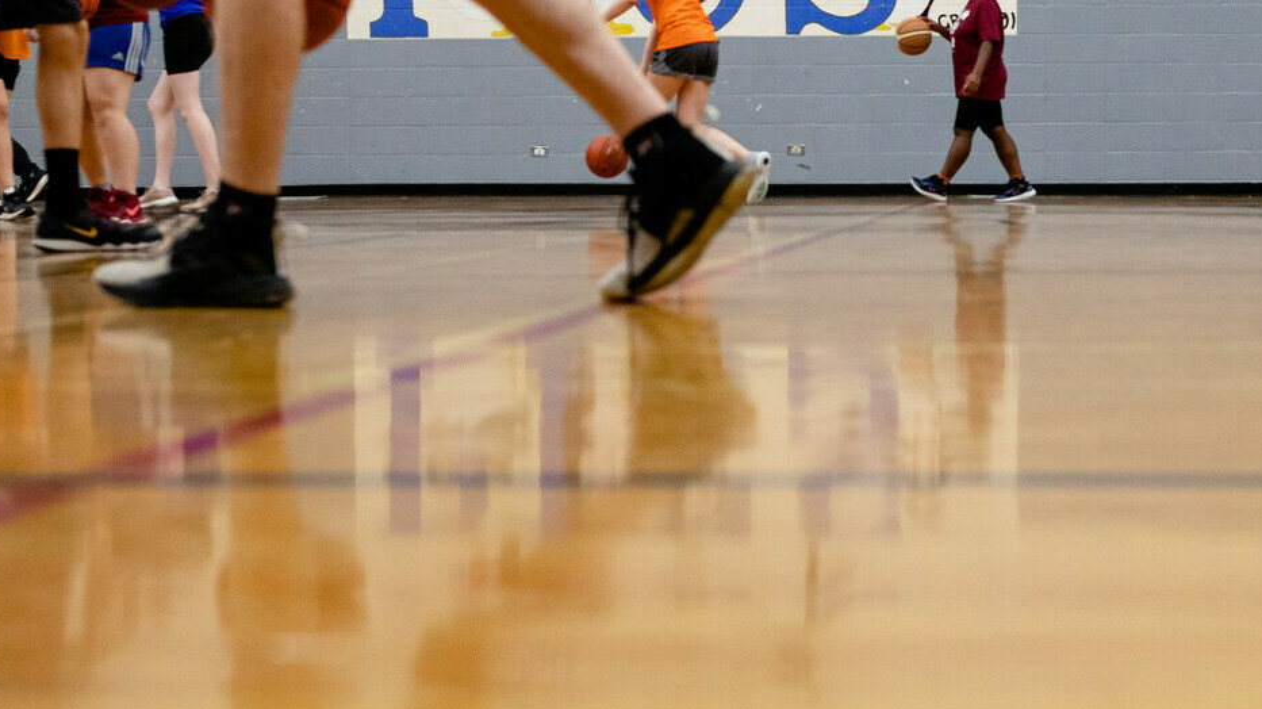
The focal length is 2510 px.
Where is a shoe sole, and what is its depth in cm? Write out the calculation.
Position in the image: (693, 240)
Opposite edges: (632, 301), (758, 171)
Span in the image = sqrt((758 - 632)^2 + (301 - 171)^2) = 181 px
Real span: about 26.1 cm
Depth = focal length * real span / span in the image = 2510 * 26.1 / 181 = 361.9 cm
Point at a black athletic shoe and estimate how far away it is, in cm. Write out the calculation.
Position in the image: (200, 273)
Opposite edges: (96, 279), (288, 279)
Span in the image = 288 - 96 = 192 px
Real span: about 26.9 cm
Depth = focal length * real span / span in the image = 2510 * 26.9 / 192 = 351.7 cm
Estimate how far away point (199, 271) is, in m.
3.50
